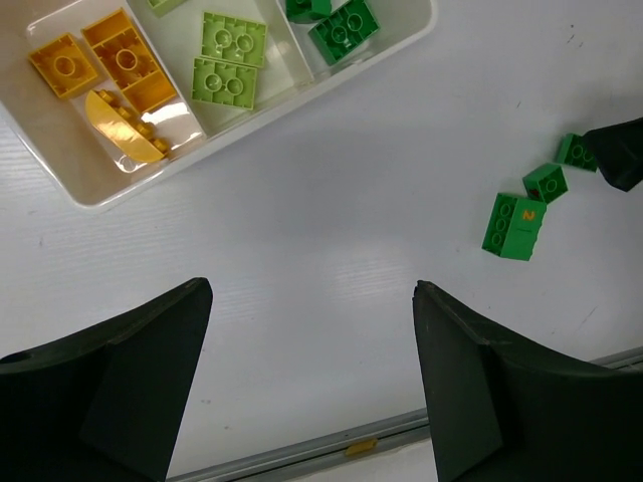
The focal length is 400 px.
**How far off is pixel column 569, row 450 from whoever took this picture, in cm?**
5.5 cm

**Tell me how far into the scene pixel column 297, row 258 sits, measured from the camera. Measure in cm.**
38.4 cm

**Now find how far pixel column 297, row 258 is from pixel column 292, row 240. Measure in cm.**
1.9 cm

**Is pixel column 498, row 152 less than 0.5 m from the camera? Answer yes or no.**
Yes

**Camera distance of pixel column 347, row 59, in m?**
0.337 m

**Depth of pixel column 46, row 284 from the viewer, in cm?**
33.3 cm

